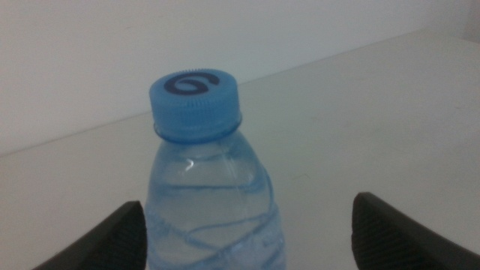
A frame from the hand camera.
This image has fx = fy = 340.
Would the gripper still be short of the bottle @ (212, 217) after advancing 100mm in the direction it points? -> Yes.
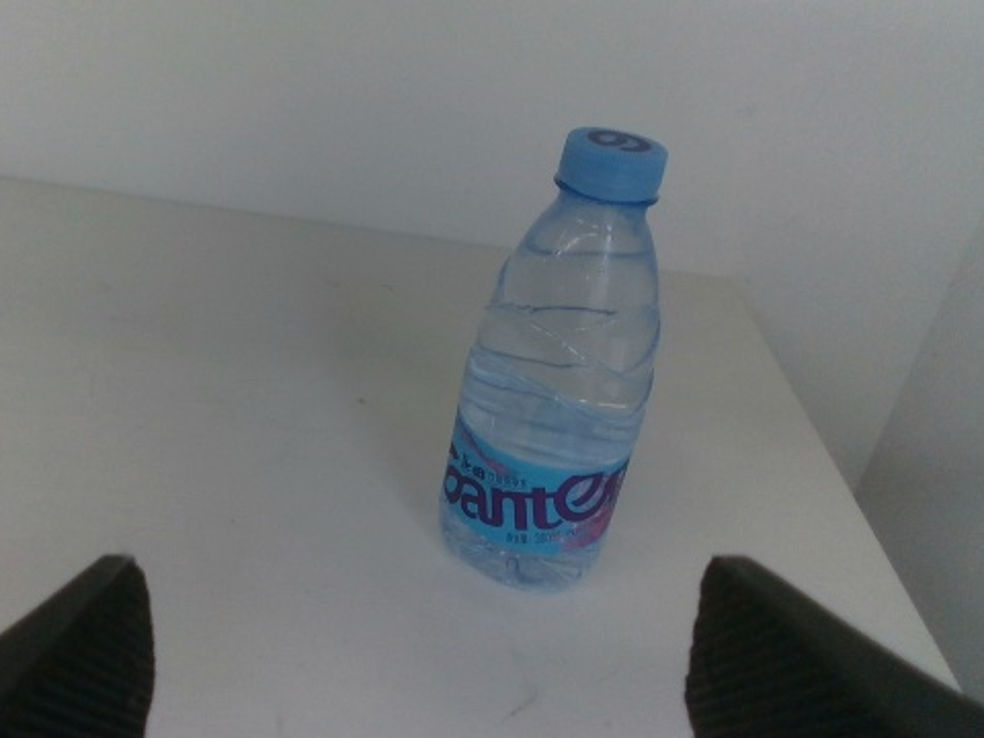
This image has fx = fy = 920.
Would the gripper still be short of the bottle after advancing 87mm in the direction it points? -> Yes.
